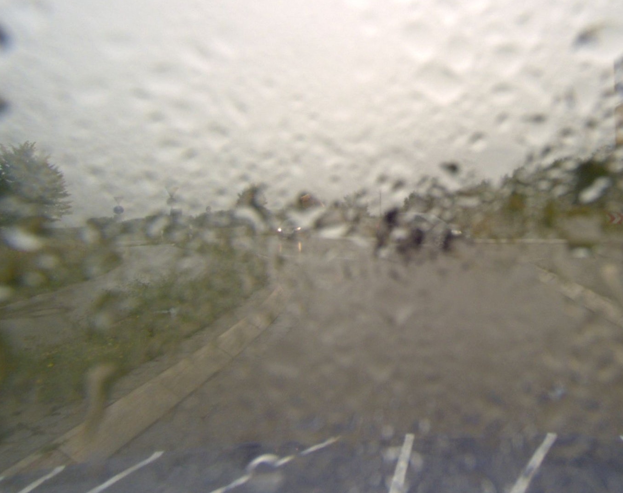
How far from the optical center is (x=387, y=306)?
7413 mm

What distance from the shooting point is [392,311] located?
708cm

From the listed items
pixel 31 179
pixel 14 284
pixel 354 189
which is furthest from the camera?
pixel 354 189

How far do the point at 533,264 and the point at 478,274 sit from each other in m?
1.45

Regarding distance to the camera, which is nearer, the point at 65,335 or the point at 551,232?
the point at 65,335

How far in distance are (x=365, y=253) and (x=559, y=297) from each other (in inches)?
387

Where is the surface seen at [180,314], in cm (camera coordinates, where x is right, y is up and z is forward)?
(-174, -95, 670)

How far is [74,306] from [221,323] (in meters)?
3.17

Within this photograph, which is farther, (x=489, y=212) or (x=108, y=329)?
(x=489, y=212)

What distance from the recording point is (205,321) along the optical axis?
6.71m

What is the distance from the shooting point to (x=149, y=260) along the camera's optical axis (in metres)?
15.6

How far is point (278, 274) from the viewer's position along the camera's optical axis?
36.9 ft

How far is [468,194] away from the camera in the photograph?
3073cm

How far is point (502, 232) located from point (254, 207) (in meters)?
34.0

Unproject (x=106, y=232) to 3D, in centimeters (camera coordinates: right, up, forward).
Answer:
(-2188, 178, 5425)

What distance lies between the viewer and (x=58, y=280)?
11.0m

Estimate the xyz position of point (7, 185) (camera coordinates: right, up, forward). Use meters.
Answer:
(-15.92, 3.48, 27.57)

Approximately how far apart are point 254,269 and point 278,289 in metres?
2.43

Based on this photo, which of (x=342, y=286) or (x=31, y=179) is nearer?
(x=342, y=286)

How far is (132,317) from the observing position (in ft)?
21.5

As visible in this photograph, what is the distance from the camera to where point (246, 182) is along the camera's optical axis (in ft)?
165

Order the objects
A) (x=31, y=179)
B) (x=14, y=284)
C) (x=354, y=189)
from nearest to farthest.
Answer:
1. (x=14, y=284)
2. (x=31, y=179)
3. (x=354, y=189)

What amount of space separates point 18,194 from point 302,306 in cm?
2678
